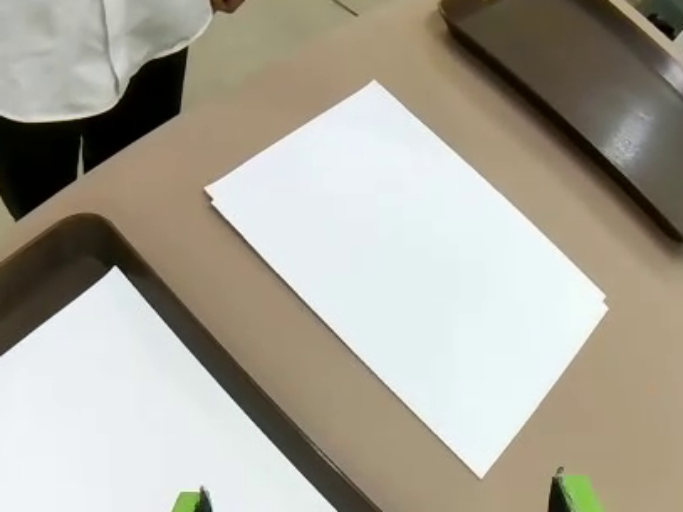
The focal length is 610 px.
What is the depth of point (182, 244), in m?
0.45
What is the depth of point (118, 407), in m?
0.39
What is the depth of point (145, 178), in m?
0.46
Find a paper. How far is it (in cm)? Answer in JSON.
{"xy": [469, 313], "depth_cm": 48.8}
